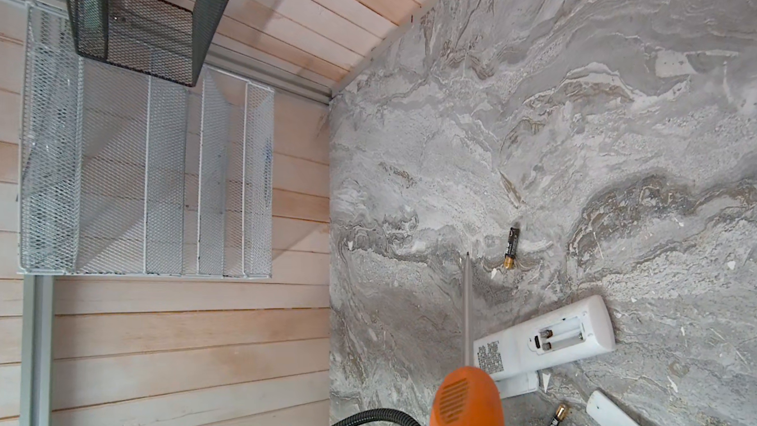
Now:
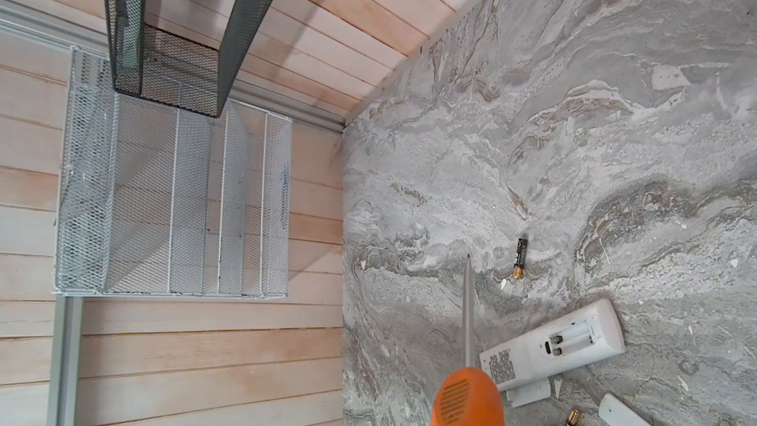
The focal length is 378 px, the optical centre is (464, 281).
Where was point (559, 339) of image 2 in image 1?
[548, 334]
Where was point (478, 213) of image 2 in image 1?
[469, 199]
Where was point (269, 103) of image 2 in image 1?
[249, 70]
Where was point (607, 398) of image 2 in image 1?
[596, 395]
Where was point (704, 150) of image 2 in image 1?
[706, 145]
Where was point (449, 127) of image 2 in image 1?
[440, 105]
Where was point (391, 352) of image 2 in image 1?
[379, 336]
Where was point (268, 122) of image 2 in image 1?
[248, 92]
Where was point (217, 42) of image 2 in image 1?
[190, 3]
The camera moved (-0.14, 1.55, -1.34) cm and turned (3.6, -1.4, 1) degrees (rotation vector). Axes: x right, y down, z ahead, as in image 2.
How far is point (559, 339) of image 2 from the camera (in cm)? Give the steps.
In image 1: (548, 334)
Lens distortion: small
With the camera's turn undone = (548, 334) rotated by (-3.6, 1.4, -1) degrees = (560, 357)
Parallax in y = 357 − 339 = 18 px
Pixels from centre = 357 − 281 = 76 px
Depth = (focal length × move down − pixels from centre × move ahead) / parallax = (378 × 1.55 − 76 × (-1.34)) / 18 = (585.9 − (-101.84)) / 18 = 687.74 / 18 = 38.2 cm
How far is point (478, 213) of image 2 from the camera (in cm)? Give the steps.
In image 1: (469, 199)
Lens distortion: small
With the camera's turn undone = (469, 199) rotated by (-3.6, 1.4, -1) degrees = (477, 223)
Parallax in y = 223 − 213 = 10 px
Pixels from centre = 223 − 281 = -58 px
Depth = (focal length × move down − pixels from centre × move ahead) / parallax = (378 × 1.55 − (-58) × (-1.34)) / 10 = (585.9 − 77.72) / 10 = 508.18 / 10 = 50.8 cm
